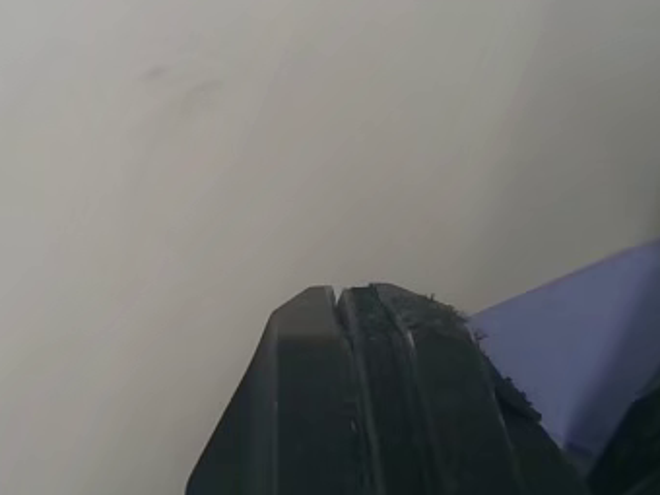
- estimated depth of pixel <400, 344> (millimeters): 71
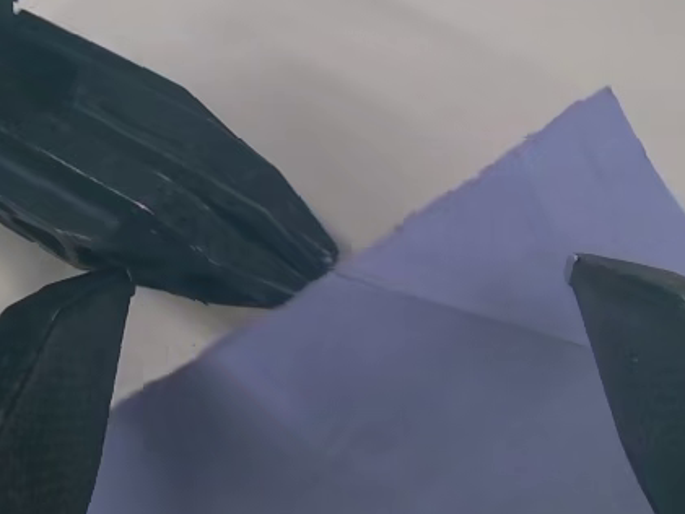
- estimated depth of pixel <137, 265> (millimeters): 93
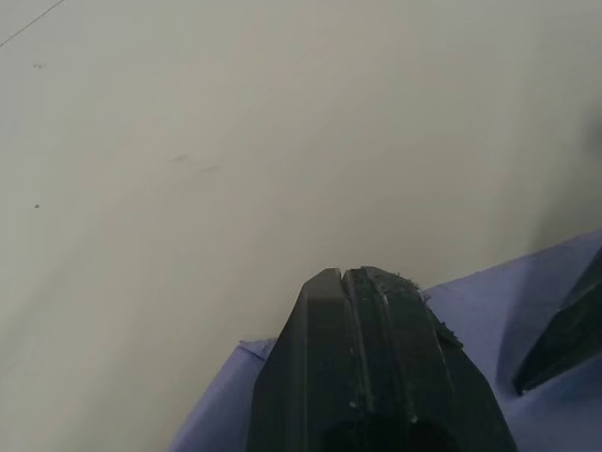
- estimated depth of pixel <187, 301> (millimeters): 100
